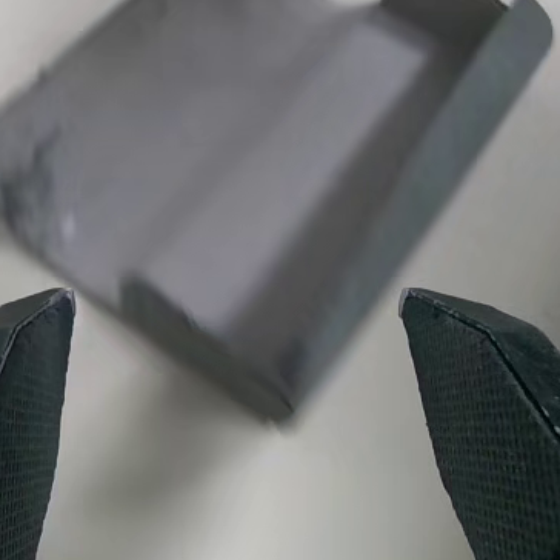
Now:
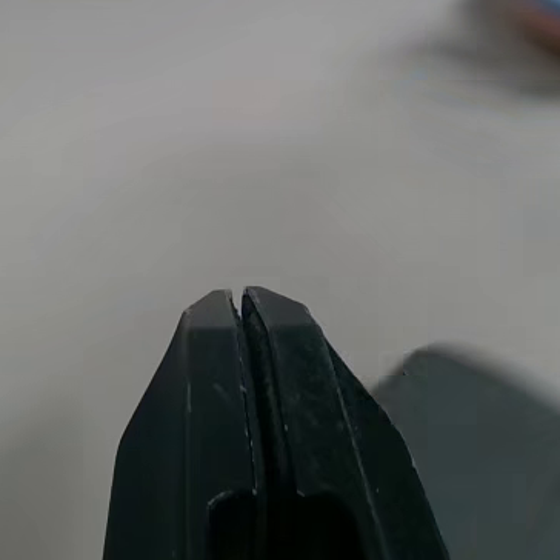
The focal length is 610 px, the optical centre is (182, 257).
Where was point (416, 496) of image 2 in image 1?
on the gripper
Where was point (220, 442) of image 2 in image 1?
on the gripper
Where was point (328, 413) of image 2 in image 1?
on the gripper
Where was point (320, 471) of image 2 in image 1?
on the gripper
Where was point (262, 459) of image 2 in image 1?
on the gripper
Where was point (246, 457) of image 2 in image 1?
on the gripper
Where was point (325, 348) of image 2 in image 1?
on the gripper
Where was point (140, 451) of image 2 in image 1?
on the gripper
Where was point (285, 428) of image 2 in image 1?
on the gripper
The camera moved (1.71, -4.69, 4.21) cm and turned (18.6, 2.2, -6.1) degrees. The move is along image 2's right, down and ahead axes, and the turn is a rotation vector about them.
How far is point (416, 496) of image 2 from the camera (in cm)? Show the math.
Same point in image 1: it moves with the camera, so can't triangulate
Depth by eye: about 6.0 cm
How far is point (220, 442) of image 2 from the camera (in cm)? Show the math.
Same point in image 1: it moves with the camera, so can't triangulate
Depth by eye: about 6.2 cm
